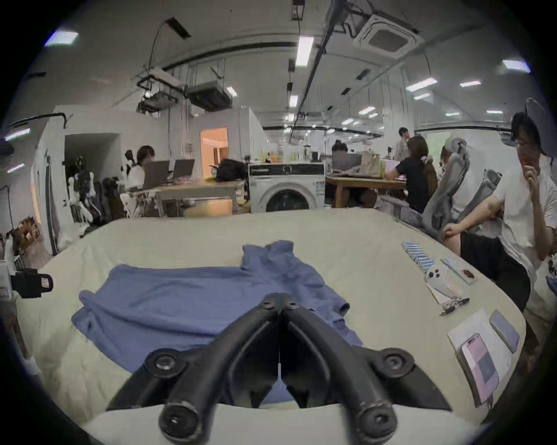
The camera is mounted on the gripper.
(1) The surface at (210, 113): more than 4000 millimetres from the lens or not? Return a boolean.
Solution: True
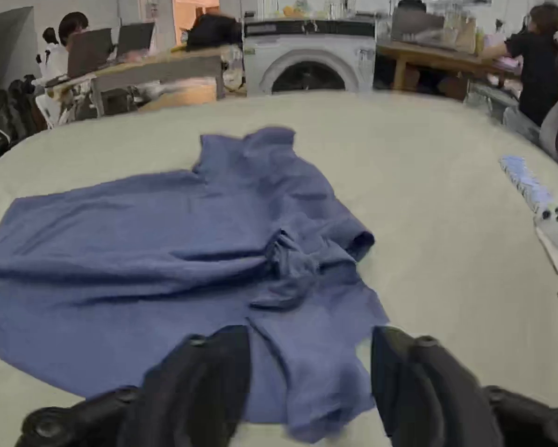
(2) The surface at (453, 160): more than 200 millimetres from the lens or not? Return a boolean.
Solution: True
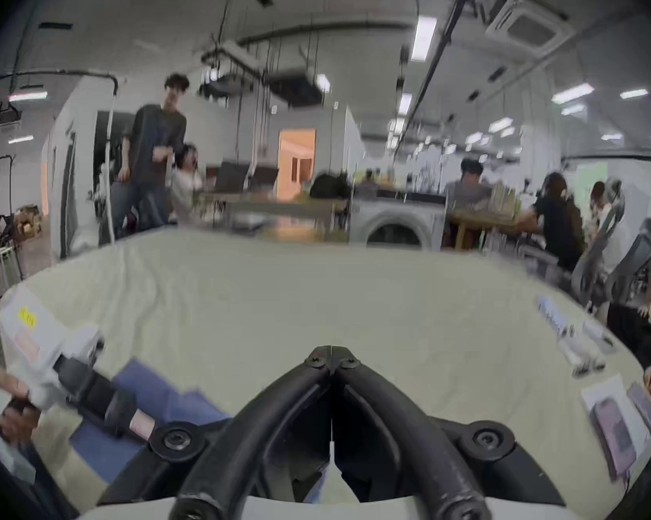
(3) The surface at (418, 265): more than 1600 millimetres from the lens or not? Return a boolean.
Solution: False
